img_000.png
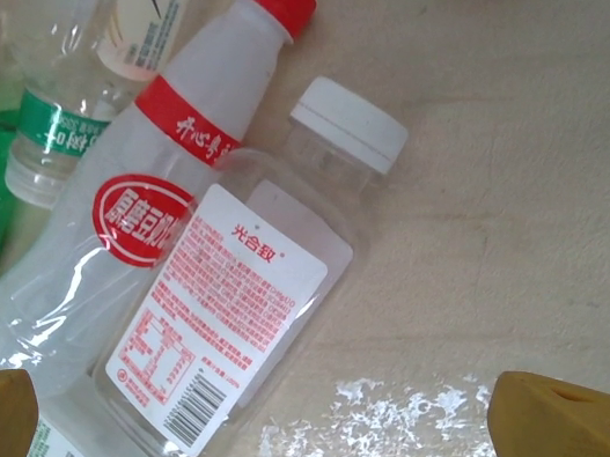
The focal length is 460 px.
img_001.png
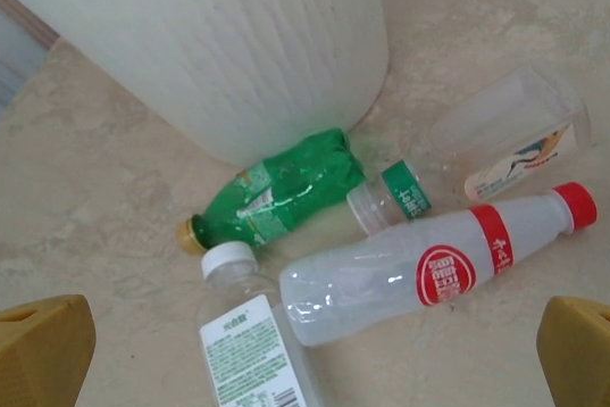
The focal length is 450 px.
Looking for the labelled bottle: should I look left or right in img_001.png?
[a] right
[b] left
[a]
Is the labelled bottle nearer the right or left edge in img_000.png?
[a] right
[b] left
[b]
